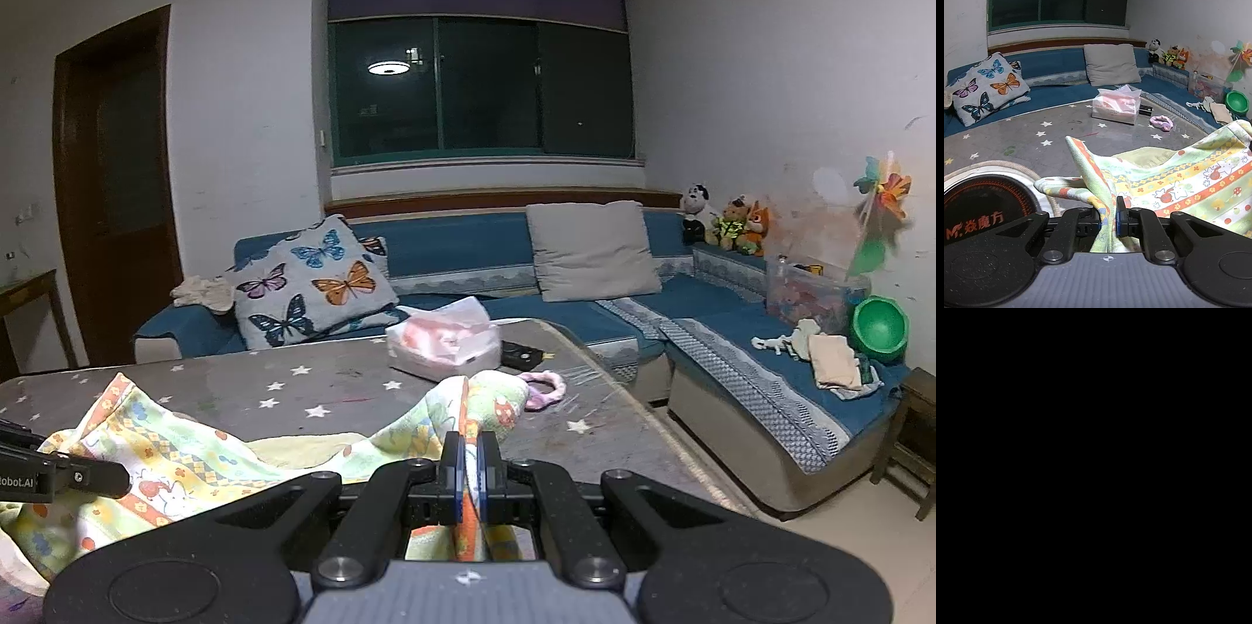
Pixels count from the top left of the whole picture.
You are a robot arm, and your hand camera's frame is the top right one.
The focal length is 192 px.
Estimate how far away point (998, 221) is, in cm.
24.8
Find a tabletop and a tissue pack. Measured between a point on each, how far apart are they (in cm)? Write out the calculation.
Tabletop: at (1017, 137), depth ≈ 42.7 cm
Tissue pack: at (1116, 106), depth ≈ 49.5 cm
Offset in the image plane ≈ 25.6 cm
Depth offset = 49.5 - 42.7 = 6.8 cm
Total distance = sqrt(offset in the image plane^2 + depth offset^2) = sqrt(25.6^2 + 6.8^2) = 26.5 cm
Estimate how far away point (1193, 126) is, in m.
0.54
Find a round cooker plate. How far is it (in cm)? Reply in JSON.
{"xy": [976, 209], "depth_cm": 25.6}
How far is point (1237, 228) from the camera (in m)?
0.19
